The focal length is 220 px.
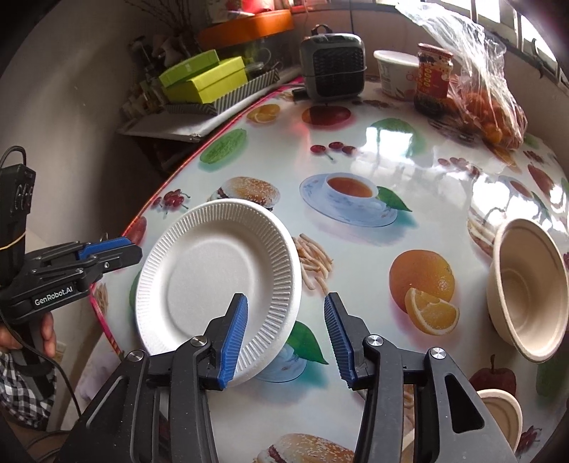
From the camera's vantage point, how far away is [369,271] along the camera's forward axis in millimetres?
176

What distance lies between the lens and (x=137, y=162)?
86.0 centimetres

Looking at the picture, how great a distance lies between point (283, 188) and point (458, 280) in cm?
21.0

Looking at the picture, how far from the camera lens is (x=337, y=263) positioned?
18.7 centimetres

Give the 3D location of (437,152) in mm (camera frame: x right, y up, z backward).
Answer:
(214, 123, -231)

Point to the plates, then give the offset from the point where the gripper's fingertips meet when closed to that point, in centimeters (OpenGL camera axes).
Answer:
(217, 281), offset (-6.2, 0.0, -6.3)

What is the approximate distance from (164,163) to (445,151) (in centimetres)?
99.5

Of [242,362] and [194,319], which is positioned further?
[194,319]

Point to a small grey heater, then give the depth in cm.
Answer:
[333, 68], 27.7 cm

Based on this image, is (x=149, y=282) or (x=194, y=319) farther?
(x=149, y=282)

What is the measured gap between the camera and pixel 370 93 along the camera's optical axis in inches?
13.75

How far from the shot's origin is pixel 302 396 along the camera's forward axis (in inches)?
5.34

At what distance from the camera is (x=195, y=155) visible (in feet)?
1.126

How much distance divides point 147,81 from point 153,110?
5.60 inches

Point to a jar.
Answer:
(434, 78)

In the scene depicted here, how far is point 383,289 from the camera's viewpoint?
0.543 ft

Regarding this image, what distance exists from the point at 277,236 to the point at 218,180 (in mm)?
160

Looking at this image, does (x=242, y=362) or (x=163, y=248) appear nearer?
(x=242, y=362)

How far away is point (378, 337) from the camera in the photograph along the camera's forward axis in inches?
2.97

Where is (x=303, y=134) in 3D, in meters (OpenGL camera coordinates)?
(0.030, 0.160, -0.299)
